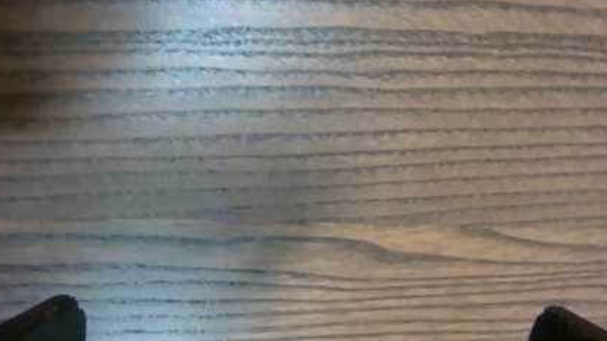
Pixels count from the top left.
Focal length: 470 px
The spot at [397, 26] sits 6 inches from the camera.
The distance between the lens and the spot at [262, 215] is 6 inches.
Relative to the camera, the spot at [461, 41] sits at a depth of 7 inches.
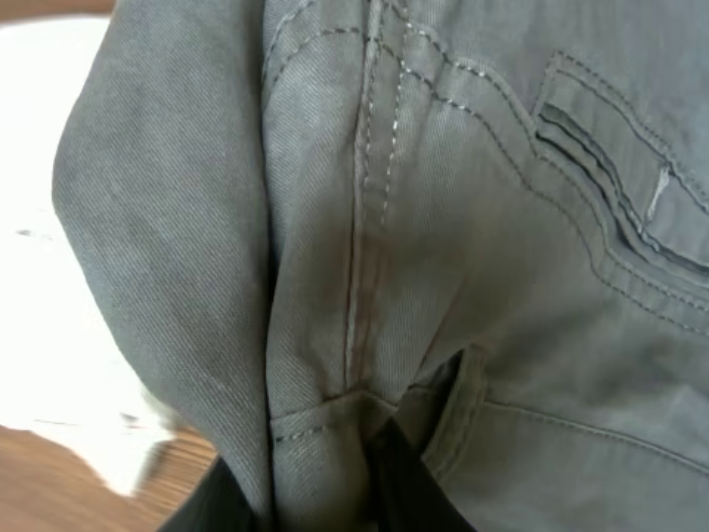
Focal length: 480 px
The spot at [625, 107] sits 8 inches from the camera.
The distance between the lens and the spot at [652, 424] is 8 inches.
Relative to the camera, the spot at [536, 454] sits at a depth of 8 inches.
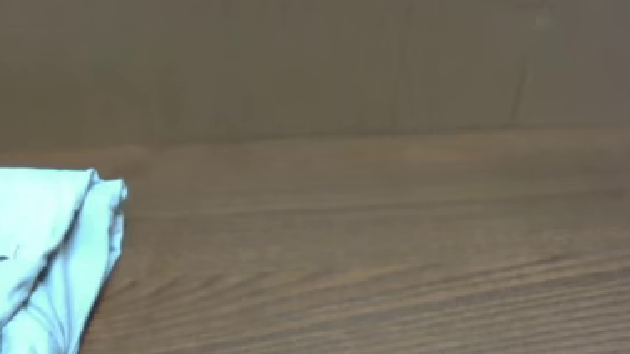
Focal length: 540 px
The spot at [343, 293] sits 15 inches from the camera.
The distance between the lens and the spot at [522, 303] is 15 inches.
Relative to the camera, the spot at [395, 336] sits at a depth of 14 inches.
